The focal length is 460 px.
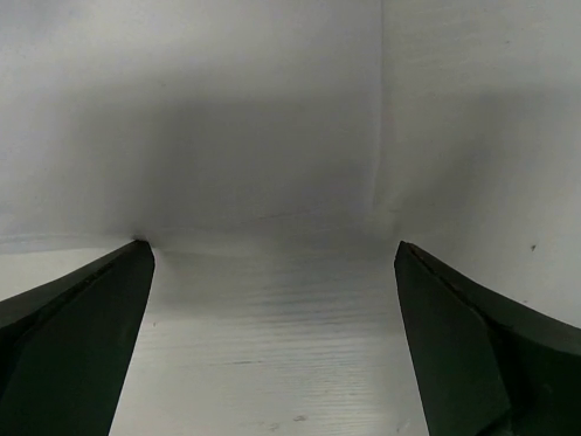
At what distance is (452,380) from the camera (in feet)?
0.33

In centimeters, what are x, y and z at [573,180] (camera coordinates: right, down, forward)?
(8.5, -1.1, 13.5)

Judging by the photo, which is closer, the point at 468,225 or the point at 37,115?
the point at 37,115

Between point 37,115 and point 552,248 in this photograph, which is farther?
point 552,248

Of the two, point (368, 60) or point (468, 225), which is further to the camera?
point (468, 225)

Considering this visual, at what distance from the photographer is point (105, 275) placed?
0.12 meters

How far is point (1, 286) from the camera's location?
172mm

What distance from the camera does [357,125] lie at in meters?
0.13

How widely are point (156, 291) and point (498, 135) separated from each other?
127 mm

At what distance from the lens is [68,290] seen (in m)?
0.10

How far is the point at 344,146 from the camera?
13.0cm

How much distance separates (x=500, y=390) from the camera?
0.259ft

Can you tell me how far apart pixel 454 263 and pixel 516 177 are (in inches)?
1.48

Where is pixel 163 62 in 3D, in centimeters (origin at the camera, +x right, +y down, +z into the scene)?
(-3.3, -4.0, 11.6)

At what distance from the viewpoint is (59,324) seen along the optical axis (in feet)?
0.30

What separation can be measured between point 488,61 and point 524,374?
7.8 centimetres

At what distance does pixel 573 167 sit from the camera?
5.22 inches

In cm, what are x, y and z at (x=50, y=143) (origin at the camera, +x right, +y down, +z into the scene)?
(-7.0, -2.2, 13.2)

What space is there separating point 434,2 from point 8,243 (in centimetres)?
15.4

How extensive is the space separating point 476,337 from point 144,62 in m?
0.10

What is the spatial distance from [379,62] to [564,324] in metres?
0.07
